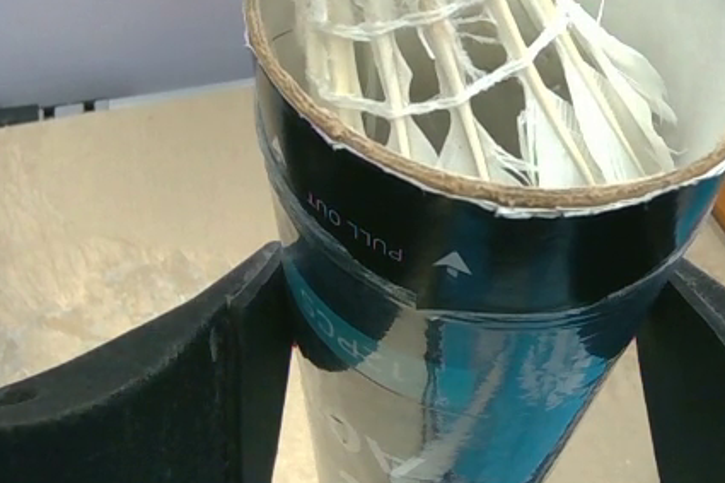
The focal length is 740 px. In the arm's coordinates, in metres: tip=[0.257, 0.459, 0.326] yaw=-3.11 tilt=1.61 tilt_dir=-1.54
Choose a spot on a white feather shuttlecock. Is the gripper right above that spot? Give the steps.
White feather shuttlecock: pixel (420, 14)
Where the gripper would land: below the picture
Error right in the picture ≈ -0.013 m
Error up in the picture ≈ -0.020 m (measured in the arm's xy plane; from this camera angle, the point appears above the landing spot)
Picture right, in the arm's axes = (cos(yaw), sin(yaw)) = (cos(-3.11), sin(-3.11)) = (-1.000, -0.032)
Picture up, in the arm's axes = (-sin(yaw), cos(yaw)) = (0.032, -1.000)
Move = error right · picture right + error up · picture up = -0.013 · (-1.000, -0.032) + (-0.020) · (0.032, -1.000) = (0.012, 0.020) m
New position = tip + move = (0.257, 0.459) + (0.012, 0.020) = (0.269, 0.479) m
Length of the move = √(0.012² + 0.020²) = 0.023 m
Lined up (within 0.02 m)? 0.023 ≥ 0.02, so no
